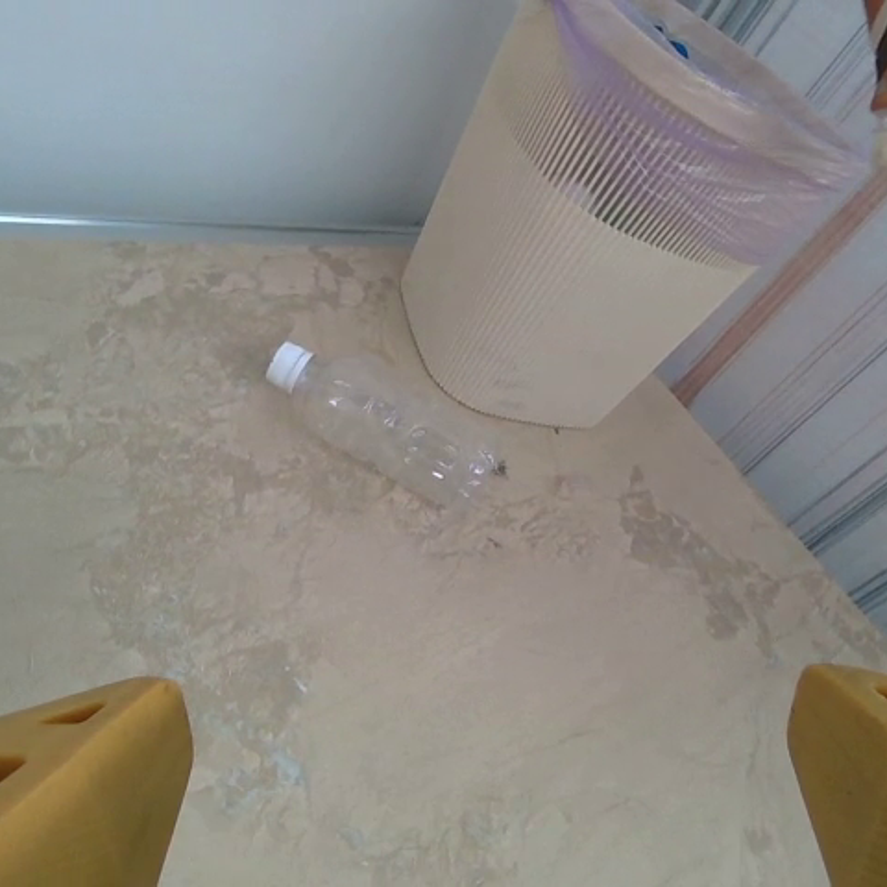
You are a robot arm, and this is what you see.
**What is the maximum extent of the bottle located at (350, 398) in inches?**
6.9 inches.

**From this vantage point, how far off is the bottle located at (350, 398) in inches?**
19.3 inches.

**the depth at the tall beige ribbed plastic bin in inches?**
17.9 inches.

